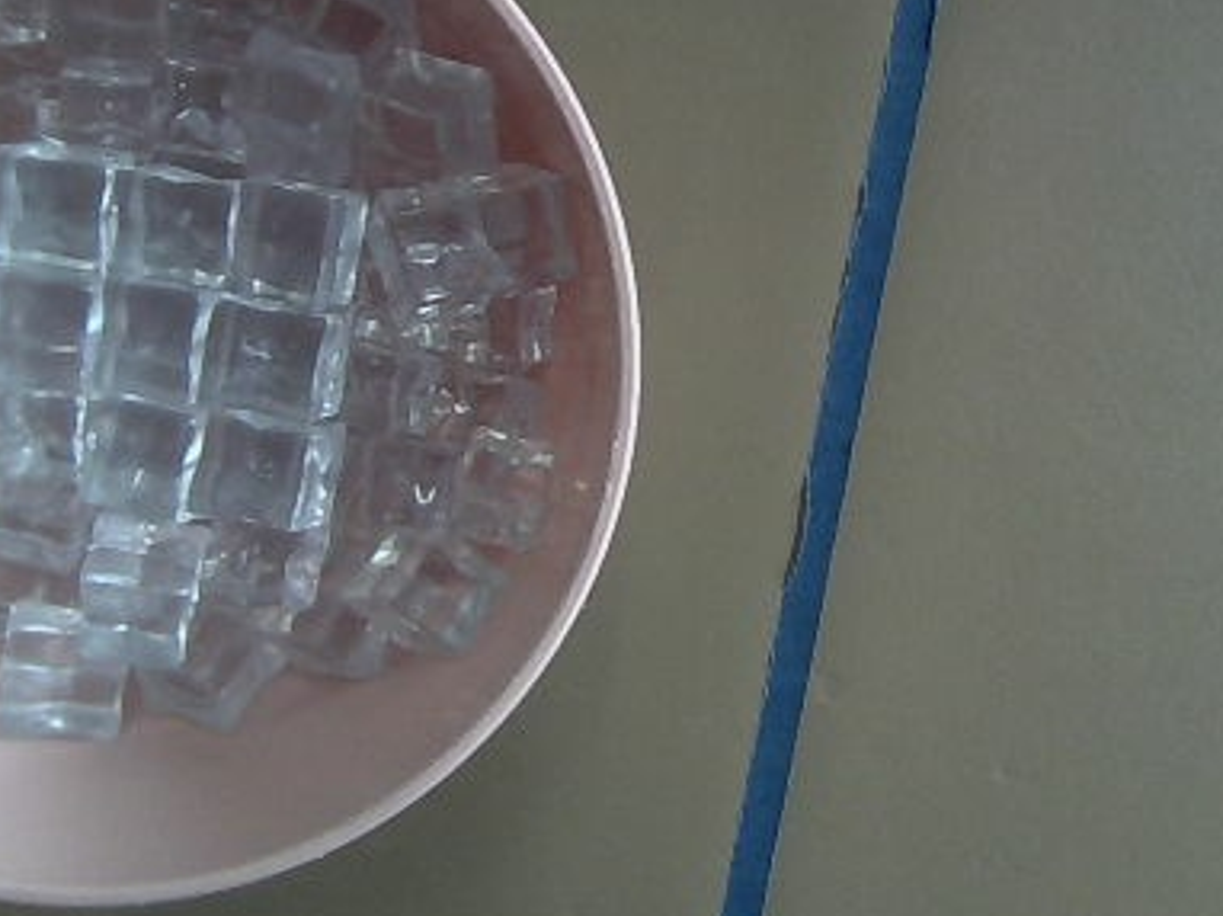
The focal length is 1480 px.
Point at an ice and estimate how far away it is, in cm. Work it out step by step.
Pixel: (62, 674)
Edge pixels: (52, 735), (68, 611)
Span in pixels = sqrt((68 - 52)**2 + (735 - 611)**2) = 125 px
True span ~ 2.5 cm
Distance from the camera = focal length * true span / span in pixels = 1480 * 2.5 / 125 = 29.6 cm
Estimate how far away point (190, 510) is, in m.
0.31
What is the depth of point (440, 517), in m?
0.32
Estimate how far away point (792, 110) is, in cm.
35.8
